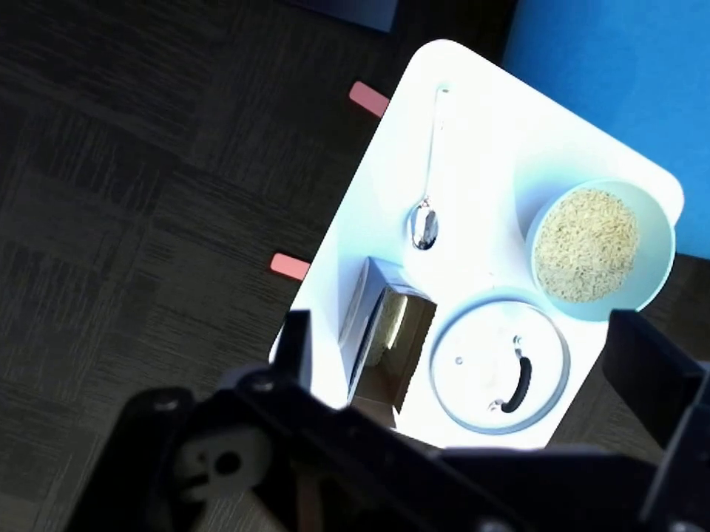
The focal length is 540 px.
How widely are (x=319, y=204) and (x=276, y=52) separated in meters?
0.322

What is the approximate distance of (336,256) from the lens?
591 mm

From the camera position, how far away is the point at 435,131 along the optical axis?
0.574 m

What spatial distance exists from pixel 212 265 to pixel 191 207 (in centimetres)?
13.3

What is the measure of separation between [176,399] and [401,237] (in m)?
0.498

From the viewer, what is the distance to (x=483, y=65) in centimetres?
56.5

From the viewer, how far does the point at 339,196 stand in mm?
1185

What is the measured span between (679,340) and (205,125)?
4.116 feet

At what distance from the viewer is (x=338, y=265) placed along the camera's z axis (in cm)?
59.3

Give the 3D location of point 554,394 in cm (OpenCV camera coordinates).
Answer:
(23.8, 15.4, 65.1)

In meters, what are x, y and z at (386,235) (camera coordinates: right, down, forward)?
(0.034, -0.034, 0.593)

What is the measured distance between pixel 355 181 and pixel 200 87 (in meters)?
0.680

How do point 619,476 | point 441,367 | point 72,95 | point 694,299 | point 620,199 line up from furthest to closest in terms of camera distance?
point 694,299
point 72,95
point 441,367
point 620,199
point 619,476

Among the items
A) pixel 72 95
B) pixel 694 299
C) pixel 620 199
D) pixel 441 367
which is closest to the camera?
pixel 620 199

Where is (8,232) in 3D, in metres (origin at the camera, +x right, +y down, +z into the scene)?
(-0.726, -0.071, 1.135)

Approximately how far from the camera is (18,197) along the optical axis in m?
1.122

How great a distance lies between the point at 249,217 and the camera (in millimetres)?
1177

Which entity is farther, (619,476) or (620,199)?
(620,199)

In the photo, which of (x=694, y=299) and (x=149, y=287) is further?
(x=694, y=299)

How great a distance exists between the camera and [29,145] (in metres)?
1.103

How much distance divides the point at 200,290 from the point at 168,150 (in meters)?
0.307

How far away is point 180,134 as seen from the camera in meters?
1.126
